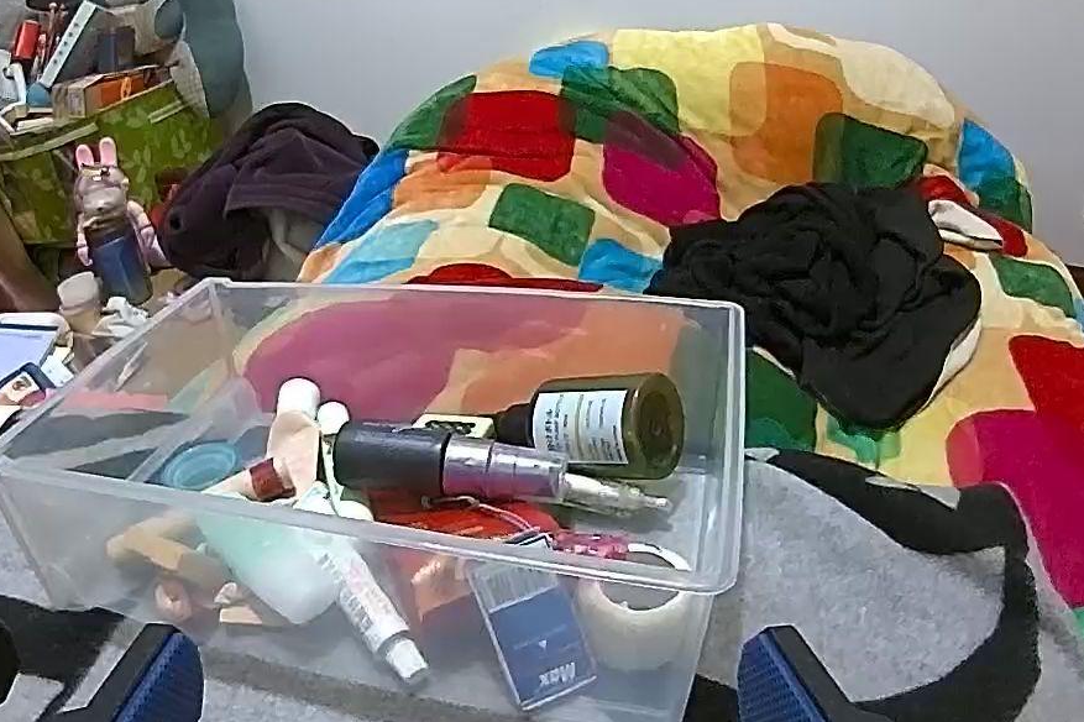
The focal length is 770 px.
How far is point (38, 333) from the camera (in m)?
0.884
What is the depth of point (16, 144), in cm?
158.6
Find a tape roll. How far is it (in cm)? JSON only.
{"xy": [627, 634], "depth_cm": 18.9}
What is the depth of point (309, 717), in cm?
23.2
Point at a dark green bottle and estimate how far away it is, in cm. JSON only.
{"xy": [613, 423], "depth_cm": 27.7}
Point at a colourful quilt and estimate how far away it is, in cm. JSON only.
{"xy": [551, 166], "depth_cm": 79.2}
